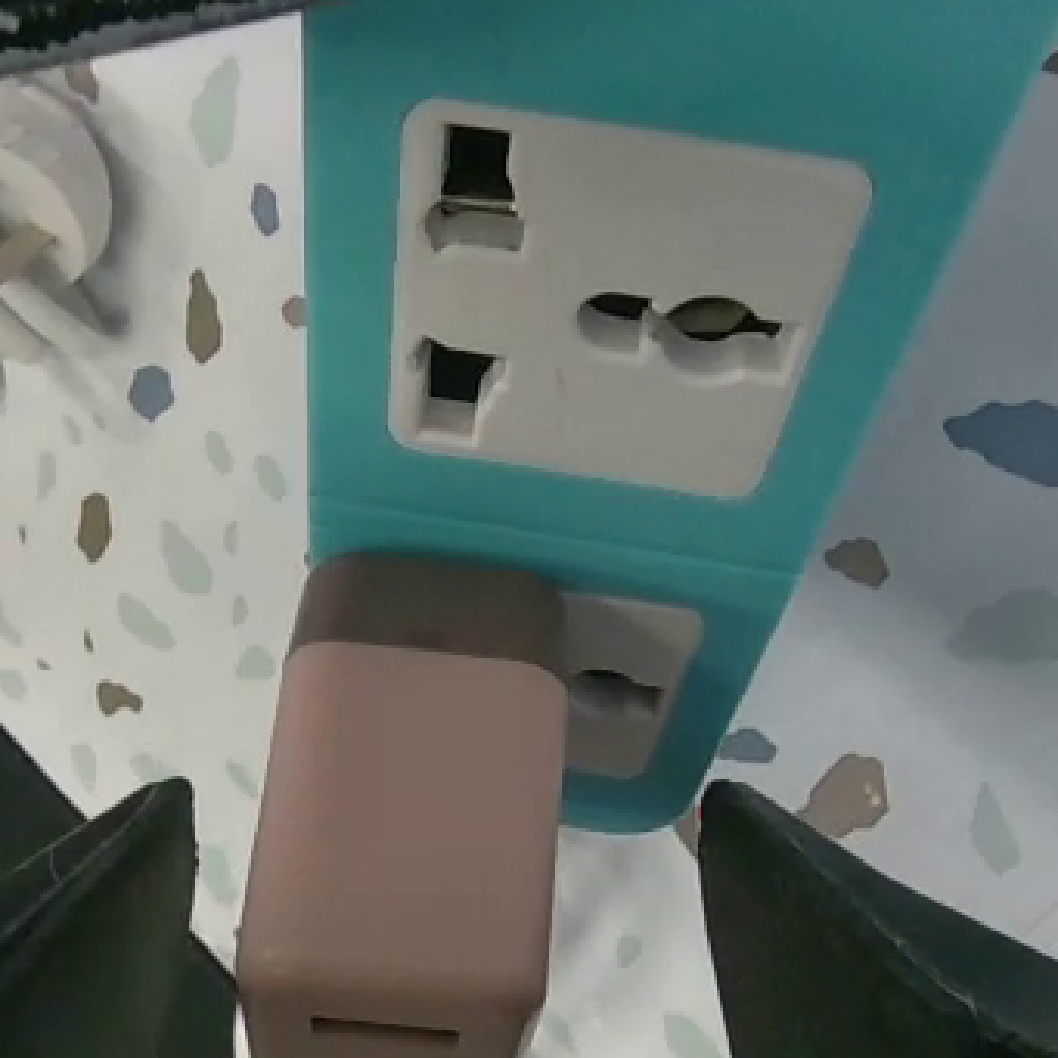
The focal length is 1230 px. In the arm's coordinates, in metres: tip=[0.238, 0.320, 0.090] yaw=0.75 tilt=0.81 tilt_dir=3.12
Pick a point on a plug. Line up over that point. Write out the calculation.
Plug: at (395, 848)
Spot straight below the gripper: (731, 639)
Offset right in the picture ≈ 0.026 m (measured parallel to the ground, though from here the point appears left of the landing spot)
Offset up in the picture ≈ 0.021 m (measured parallel to the ground, though from here the point appears below the landing spot)
Picture right, in the arm's axes = (cos(yaw), sin(yaw)) = (cos(0.75), sin(0.75)) = (0.732, 0.682)
Picture up, in the arm's axes = (-sin(yaw), cos(yaw)) = (-0.682, 0.732)
Move = offset right × picture right + offset up × picture up = 0.026 × (0.732, 0.682) + 0.021 × (-0.682, 0.732) = (0.005, 0.033) m
Goal = tip + move = (0.238, 0.320) + (0.005, 0.033) = (0.243, 0.353) m
Length of the move = √(0.005² + 0.033²) = 0.033 m
Already lined up (within 0.02 m)? 0.033 ≥ 0.02, so no
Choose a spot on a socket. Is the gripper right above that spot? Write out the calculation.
Socket: at (634, 677)
Spot straight below the gripper: (731, 639)
Offset right in the picture ≈ 0.027 m (measured parallel to the ground, though from here the point appears left of the landing spot)
Offset up in the picture ≈ 0.025 m (measured parallel to the ground, though from here the point appears below the landing spot)
Picture right, in the arm's axes = (cos(yaw), sin(yaw)) = (cos(0.75), sin(0.75)) = (0.732, 0.682)
Picture up, in the arm's axes = (-sin(yaw), cos(yaw)) = (-0.682, 0.732)
Move = offset right × picture right + offset up × picture up = 0.027 × (0.732, 0.682) + 0.025 × (-0.682, 0.732) = (0.003, 0.037) m
Goal = tip + move = (0.238, 0.320) + (0.003, 0.037) = (0.241, 0.357) m
Length of the move = √(0.003² + 0.037²) = 0.037 m
Lined up (within 0.02 m)? 0.037 ≥ 0.02, so no
